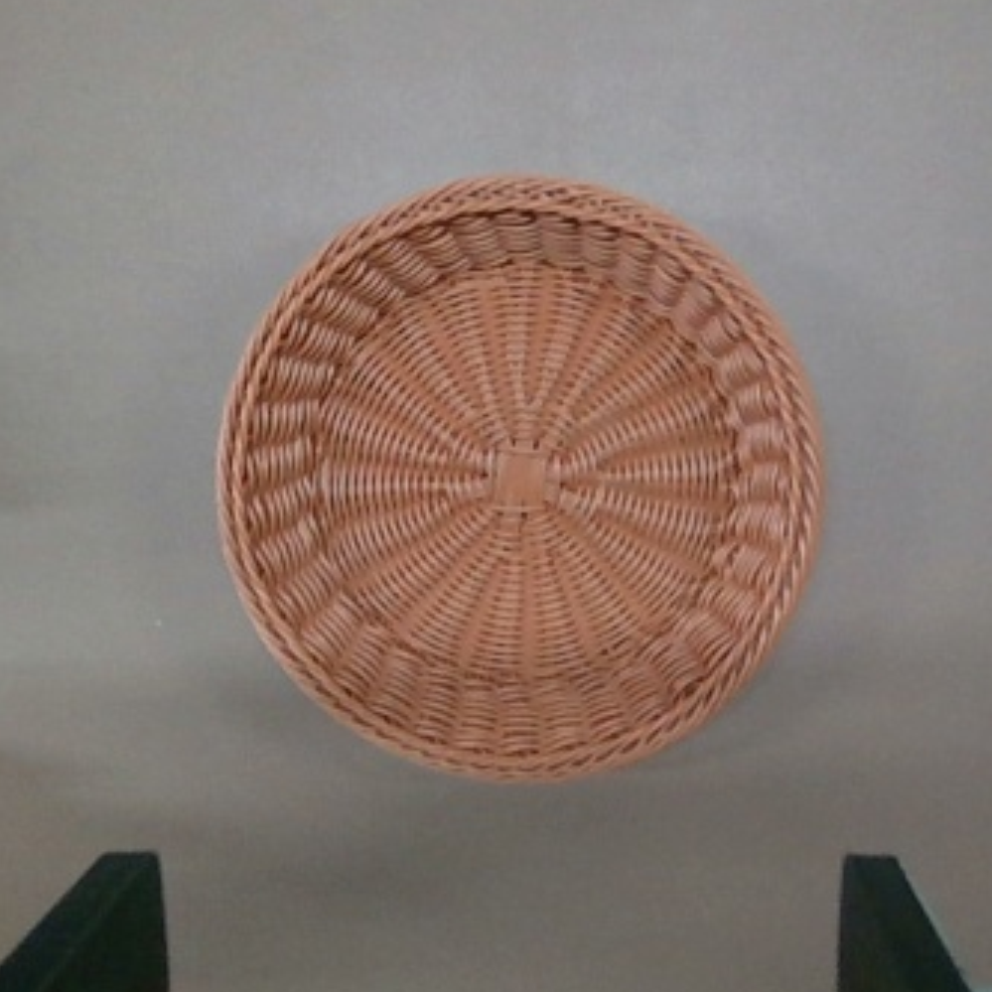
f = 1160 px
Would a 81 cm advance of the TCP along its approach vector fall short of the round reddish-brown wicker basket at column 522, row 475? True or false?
false
